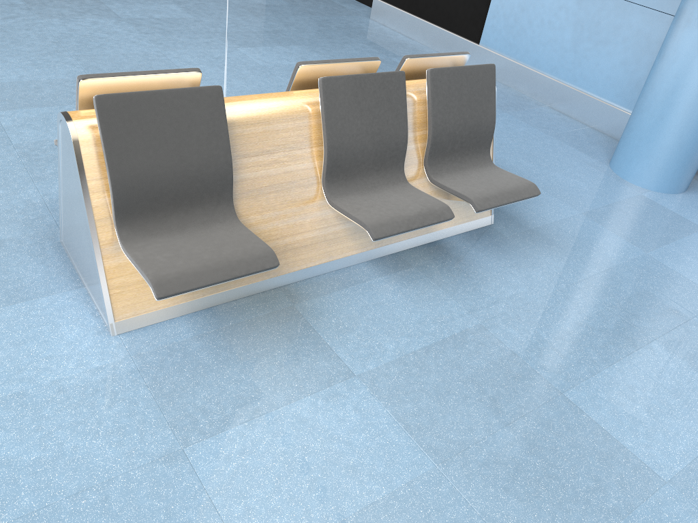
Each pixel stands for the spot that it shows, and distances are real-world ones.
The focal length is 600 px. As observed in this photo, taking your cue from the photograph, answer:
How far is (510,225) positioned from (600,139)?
206cm

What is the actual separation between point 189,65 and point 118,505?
13.5 feet

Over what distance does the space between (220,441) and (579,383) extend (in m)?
1.54

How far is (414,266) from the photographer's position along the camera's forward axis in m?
3.17

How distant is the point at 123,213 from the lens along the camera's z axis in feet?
7.54

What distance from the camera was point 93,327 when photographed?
8.03 feet

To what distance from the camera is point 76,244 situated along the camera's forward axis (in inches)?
102

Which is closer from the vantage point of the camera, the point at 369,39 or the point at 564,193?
the point at 564,193

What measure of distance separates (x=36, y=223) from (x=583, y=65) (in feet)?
15.1

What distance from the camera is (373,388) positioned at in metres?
2.42

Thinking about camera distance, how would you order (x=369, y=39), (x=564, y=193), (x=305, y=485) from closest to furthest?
(x=305, y=485), (x=564, y=193), (x=369, y=39)

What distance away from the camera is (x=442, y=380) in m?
2.51

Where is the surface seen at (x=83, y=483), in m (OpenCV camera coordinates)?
(-0.83, 0.70, 1.90)

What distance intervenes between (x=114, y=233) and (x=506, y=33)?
4840mm

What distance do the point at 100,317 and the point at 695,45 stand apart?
12.9 feet

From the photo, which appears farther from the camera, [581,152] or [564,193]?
[581,152]

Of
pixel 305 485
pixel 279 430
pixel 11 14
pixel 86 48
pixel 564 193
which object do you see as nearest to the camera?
pixel 305 485

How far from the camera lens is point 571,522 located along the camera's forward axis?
2053 mm

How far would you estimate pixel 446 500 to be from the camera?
205cm

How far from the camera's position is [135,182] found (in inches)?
89.5

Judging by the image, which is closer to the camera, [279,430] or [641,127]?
[279,430]

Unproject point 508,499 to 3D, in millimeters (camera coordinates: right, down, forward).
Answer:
(550, 823, 2089)

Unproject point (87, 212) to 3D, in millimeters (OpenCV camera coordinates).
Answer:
(-977, -185, 2260)
